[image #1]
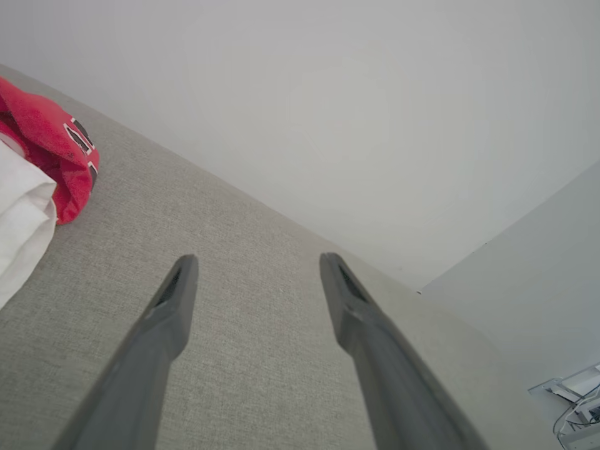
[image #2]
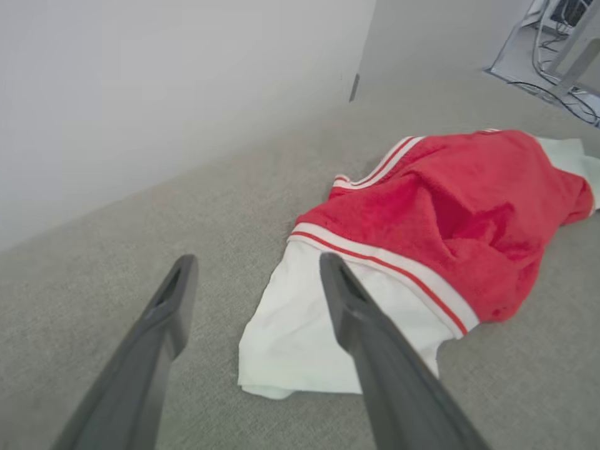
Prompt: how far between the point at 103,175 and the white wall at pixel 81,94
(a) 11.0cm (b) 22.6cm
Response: a

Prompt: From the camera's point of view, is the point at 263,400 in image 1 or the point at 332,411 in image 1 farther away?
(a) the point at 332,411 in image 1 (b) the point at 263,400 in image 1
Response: a

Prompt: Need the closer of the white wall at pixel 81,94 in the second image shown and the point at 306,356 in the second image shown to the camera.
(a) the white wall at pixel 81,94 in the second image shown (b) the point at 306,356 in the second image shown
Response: b

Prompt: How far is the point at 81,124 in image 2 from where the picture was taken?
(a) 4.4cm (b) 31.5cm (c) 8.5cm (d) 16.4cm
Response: b

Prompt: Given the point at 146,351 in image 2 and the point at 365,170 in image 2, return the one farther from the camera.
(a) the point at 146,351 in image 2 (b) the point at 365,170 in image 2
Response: b

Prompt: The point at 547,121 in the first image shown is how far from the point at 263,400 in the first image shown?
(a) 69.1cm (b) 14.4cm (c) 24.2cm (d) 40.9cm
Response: a

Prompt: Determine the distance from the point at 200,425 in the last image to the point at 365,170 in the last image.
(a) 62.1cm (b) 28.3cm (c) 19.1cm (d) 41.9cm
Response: b

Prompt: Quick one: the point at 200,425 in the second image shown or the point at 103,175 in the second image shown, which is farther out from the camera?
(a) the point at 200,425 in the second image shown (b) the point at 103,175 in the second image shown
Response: b

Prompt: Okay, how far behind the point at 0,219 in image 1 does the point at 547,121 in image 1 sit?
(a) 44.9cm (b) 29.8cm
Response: a

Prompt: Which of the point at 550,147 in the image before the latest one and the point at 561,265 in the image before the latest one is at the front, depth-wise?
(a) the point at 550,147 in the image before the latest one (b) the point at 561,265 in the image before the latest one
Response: a

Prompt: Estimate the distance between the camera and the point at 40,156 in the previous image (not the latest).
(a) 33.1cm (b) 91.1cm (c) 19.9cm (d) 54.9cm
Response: c

